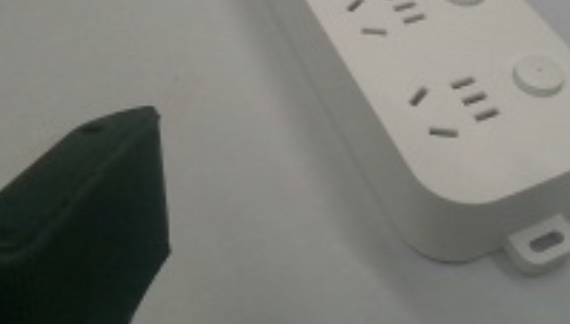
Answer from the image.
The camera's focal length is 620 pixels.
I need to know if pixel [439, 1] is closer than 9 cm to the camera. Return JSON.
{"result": false}
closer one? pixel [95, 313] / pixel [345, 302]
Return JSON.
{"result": "pixel [95, 313]"}
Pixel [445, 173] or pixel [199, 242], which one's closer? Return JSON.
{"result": "pixel [445, 173]"}
